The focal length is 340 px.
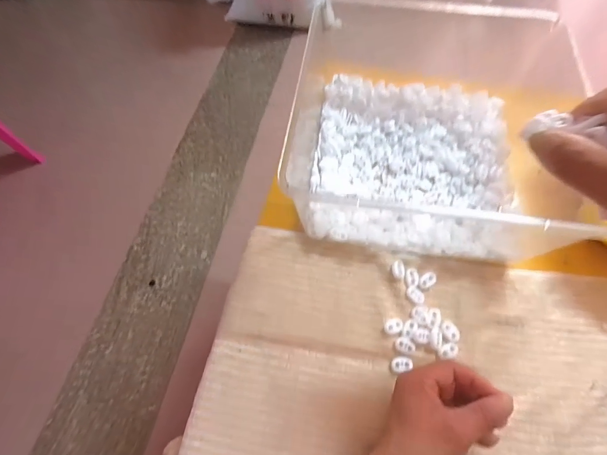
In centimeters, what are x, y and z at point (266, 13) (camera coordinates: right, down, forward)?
(-15.1, -87.2, 138.6)

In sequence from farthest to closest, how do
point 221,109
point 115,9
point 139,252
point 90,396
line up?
point 115,9
point 221,109
point 139,252
point 90,396

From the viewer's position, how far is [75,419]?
2.524 ft

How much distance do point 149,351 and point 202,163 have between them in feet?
1.946

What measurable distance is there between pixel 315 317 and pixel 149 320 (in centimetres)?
65.9

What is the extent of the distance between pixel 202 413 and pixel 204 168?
0.892 meters

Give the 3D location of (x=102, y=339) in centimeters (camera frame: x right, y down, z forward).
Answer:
(-50.7, 28.2, 85.6)

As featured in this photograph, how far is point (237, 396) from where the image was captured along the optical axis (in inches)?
13.71

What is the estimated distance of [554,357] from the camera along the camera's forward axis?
1.186 ft

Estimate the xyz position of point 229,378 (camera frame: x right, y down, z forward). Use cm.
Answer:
(-7.8, 15.8, 35.6)

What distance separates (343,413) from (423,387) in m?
0.091

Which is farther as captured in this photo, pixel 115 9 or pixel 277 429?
pixel 115 9

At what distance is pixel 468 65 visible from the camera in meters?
1.574

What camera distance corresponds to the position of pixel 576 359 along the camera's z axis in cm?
36.0

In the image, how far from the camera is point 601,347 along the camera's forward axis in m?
0.365

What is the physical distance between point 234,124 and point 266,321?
96.9 cm

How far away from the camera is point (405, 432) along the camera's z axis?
0.885 ft

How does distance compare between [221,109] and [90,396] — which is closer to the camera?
[90,396]

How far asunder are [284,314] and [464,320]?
20.3 centimetres

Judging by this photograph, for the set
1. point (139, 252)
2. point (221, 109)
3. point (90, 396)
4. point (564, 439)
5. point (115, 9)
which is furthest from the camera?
point (115, 9)

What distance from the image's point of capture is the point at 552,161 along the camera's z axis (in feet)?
0.656

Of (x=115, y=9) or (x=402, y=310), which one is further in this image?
(x=115, y=9)

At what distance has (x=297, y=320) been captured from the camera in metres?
0.382
